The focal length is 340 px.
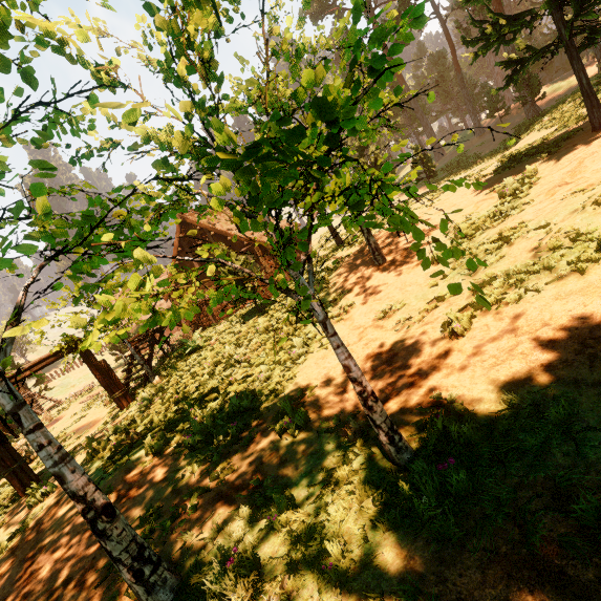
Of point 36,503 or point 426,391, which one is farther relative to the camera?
point 36,503

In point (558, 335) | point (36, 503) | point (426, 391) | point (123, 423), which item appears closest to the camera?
point (558, 335)

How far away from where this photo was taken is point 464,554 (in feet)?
8.96

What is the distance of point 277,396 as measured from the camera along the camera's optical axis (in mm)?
7742

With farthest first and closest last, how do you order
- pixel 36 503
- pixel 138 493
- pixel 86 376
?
pixel 86 376
pixel 36 503
pixel 138 493

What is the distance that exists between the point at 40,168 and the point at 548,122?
2274 cm

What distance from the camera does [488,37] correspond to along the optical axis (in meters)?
10.2

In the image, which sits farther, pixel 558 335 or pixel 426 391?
pixel 426 391

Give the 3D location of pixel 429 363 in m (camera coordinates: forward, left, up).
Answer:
(5.69, -2.20, -1.07)

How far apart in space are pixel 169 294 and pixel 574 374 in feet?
82.2

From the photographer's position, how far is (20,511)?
31.8 feet

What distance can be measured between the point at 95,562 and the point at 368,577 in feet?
16.1

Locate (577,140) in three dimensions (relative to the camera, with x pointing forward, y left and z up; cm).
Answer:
(1070, -889, 515)

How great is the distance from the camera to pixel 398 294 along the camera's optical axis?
30.7 feet

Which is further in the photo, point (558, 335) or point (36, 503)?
point (36, 503)

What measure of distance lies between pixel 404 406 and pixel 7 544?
9.92 meters

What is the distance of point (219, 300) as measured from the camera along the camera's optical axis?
309 centimetres

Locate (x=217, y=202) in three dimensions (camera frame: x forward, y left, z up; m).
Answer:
(2.17, 0.53, 0.63)

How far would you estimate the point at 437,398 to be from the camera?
15.3ft

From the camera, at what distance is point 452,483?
3146 millimetres

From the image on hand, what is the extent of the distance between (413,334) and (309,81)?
5668 millimetres

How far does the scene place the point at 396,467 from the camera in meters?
4.00

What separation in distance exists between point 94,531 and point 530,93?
101ft
